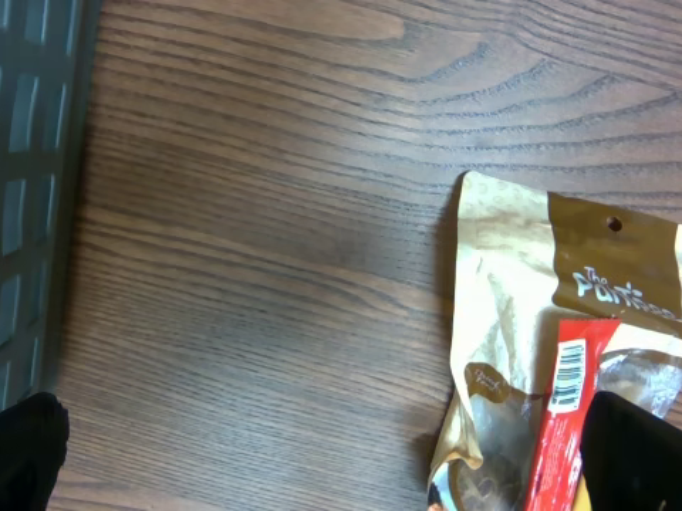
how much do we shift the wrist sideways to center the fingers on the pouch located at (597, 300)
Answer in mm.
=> right: 125
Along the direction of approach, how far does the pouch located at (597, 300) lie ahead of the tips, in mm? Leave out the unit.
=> 102
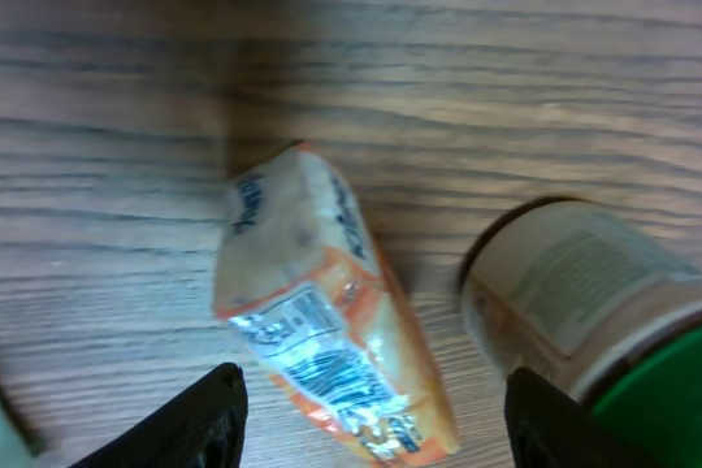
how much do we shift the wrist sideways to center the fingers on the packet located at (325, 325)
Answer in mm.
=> left: 10
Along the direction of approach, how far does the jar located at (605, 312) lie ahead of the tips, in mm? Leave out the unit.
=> 12
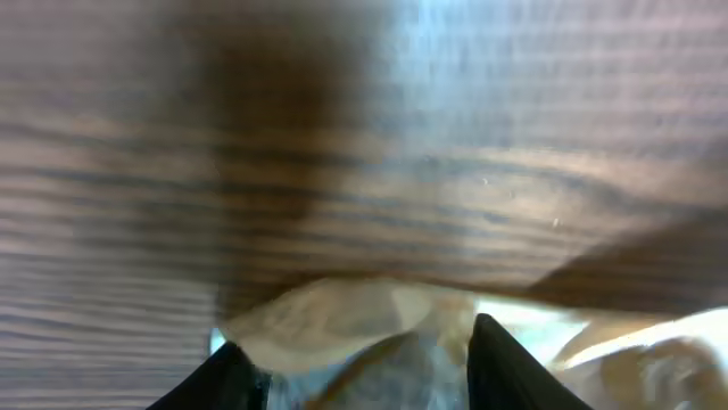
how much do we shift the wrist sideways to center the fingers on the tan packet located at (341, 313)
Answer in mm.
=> left: 6
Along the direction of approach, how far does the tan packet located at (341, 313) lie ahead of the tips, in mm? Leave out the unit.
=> 8
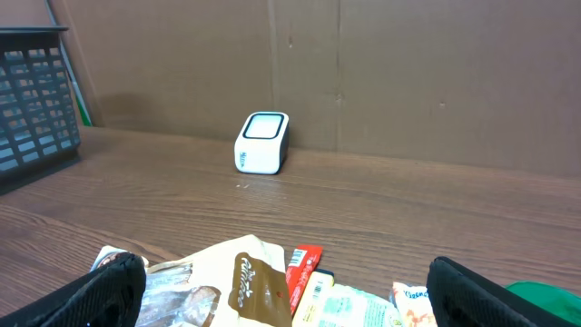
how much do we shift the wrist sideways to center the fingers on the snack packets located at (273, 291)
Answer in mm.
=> left: 14
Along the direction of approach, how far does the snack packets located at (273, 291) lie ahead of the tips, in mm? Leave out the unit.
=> 136
